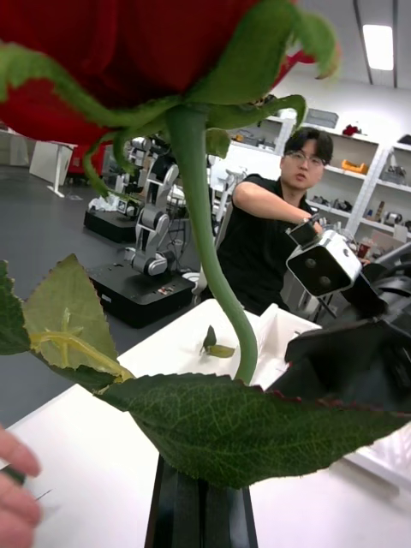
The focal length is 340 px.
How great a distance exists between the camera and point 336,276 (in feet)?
0.827

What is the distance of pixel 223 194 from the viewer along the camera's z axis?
3.002 meters

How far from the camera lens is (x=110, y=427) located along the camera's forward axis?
1.690 feet

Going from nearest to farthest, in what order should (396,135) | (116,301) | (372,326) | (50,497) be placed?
(372,326)
(50,497)
(116,301)
(396,135)

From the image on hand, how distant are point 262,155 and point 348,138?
2.791 m

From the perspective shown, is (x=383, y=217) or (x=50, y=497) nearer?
(x=50, y=497)

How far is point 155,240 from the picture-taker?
2471mm

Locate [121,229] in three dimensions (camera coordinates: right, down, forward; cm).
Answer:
(-93.6, -51.6, 381.4)

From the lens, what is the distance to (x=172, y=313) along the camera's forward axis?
2565mm

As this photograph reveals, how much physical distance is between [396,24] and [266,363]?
4284 mm

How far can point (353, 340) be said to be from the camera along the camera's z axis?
0.235m

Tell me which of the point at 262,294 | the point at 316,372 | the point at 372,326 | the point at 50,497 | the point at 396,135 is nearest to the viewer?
the point at 372,326

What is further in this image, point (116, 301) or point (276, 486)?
point (116, 301)

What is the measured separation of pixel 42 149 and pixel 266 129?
150.40 inches

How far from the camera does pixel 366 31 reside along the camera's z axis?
3691 millimetres

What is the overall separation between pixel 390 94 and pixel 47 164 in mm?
5369

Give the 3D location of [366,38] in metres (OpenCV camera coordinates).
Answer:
(1.884, -2.725, 3.834)

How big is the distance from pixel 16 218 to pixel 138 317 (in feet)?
7.790

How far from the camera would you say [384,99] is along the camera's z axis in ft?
15.846

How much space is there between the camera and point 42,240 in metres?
3.300

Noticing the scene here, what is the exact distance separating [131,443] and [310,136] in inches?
45.94

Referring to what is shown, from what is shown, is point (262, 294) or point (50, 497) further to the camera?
point (262, 294)

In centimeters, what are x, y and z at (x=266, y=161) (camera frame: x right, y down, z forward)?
(55.6, -100.0, 296.0)
